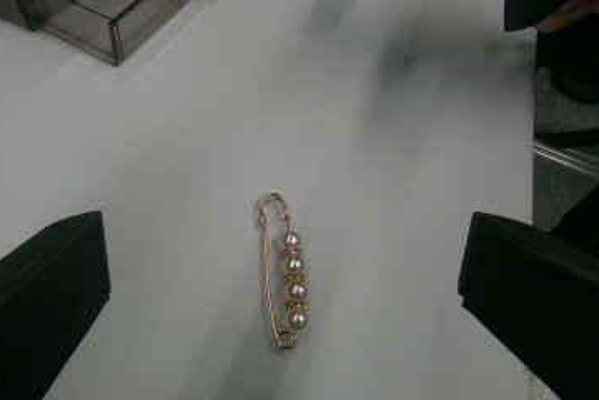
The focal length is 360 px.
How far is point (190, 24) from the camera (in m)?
0.26
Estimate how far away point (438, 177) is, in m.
0.22
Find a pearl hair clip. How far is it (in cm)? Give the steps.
Pixel: (293, 265)
Opposite edges: (278, 195), (290, 349)
Span in the image = √((290 − 278)² + (349 − 195)²) = 154 px
True span ≈ 7.8 cm
Depth = focal length × true span / span in the image = 360 × 7.8 / 154 = 18.2 cm
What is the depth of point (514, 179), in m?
0.23
